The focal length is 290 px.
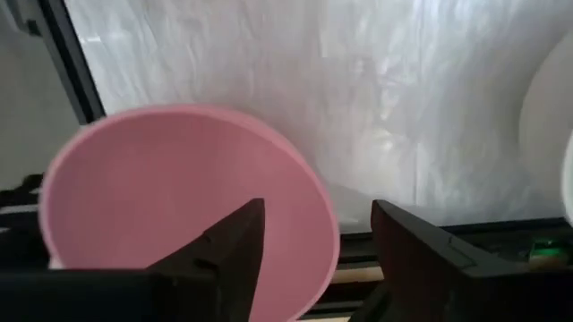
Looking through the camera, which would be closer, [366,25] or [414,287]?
[414,287]

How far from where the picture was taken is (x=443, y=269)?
2.48 inches

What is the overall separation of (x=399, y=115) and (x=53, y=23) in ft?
0.765

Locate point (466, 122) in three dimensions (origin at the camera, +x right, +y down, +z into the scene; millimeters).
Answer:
(125, -28, 201)

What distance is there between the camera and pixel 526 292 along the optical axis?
4.3 cm

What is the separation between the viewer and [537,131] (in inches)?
6.06

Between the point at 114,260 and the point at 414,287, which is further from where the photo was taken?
the point at 114,260

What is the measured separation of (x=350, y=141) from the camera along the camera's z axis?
0.208 meters

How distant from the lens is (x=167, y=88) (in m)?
0.197

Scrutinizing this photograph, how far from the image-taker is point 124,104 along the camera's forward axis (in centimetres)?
20.3

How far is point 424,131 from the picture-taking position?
20.4 cm

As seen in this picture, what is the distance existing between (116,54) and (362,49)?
16.2 centimetres

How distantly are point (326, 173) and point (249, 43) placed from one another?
10.7cm

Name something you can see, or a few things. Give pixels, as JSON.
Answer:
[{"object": "pink bowl", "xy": [179, 197]}]

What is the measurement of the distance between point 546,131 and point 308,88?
133 mm

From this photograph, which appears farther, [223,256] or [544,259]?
[544,259]

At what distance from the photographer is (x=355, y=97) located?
19.7 centimetres

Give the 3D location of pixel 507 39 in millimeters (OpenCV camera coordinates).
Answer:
(138, -78, 181)
